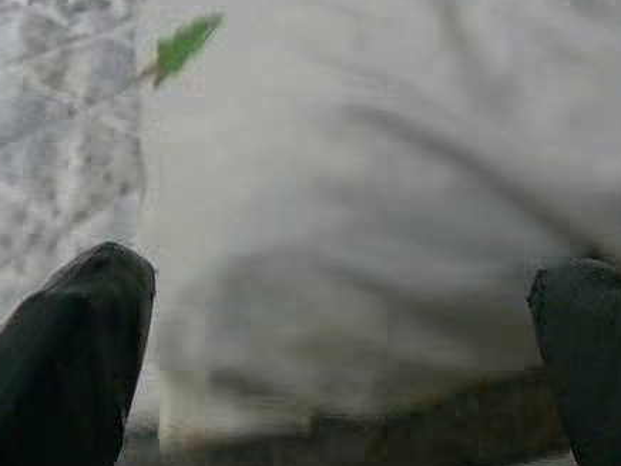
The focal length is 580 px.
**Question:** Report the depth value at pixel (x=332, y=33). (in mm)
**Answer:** 227 mm.

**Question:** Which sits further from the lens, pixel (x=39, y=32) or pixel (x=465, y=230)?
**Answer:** Pixel (x=39, y=32).

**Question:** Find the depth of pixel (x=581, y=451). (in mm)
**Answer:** 85 mm.

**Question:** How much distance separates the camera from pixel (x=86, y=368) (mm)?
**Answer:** 71 mm.

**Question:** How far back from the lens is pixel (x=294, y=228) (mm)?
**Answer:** 204 mm.

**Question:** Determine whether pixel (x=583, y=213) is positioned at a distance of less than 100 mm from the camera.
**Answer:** No.

